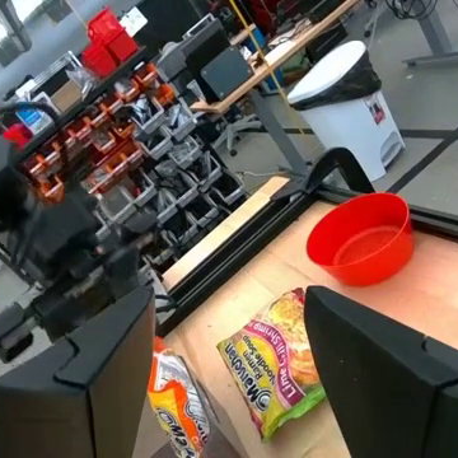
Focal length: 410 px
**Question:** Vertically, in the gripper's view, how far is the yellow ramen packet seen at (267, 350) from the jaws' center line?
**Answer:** Move 0.203 m down.

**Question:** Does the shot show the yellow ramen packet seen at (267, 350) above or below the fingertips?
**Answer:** The yellow ramen packet seen at (267, 350) appears below the fingertips in the shot.

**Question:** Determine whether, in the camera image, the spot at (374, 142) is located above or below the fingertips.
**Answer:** In the camera image, the spot at (374, 142) is above the fingertips.

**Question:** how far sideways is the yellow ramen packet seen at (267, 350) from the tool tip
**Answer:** 0.069 m right to line up with the yellow ramen packet seen at (267, 350).

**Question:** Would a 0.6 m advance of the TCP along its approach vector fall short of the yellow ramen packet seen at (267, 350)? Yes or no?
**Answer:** No.

